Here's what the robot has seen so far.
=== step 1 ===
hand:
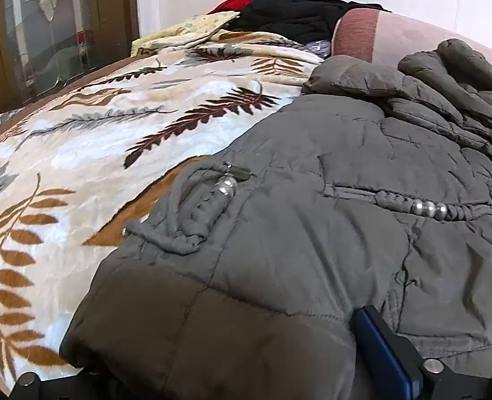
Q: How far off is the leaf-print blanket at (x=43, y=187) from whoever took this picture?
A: 203 mm
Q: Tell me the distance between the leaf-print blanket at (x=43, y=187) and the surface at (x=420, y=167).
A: 320 mm
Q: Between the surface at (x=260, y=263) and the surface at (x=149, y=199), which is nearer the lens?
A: the surface at (x=260, y=263)
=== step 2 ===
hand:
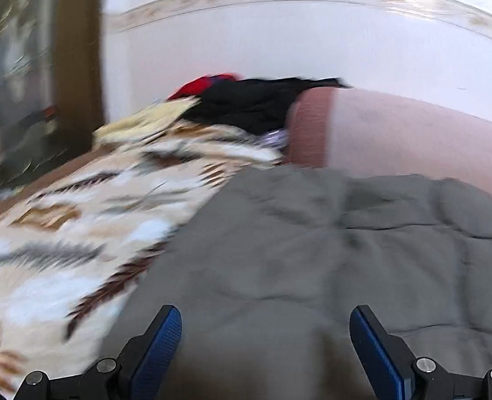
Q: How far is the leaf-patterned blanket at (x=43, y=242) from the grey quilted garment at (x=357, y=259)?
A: 429 mm
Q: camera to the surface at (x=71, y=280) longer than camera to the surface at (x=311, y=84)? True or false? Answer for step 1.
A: false
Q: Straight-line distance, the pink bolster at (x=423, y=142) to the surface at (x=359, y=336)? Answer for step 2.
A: 574 mm
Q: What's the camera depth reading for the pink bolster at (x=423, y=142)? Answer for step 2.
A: 508 mm
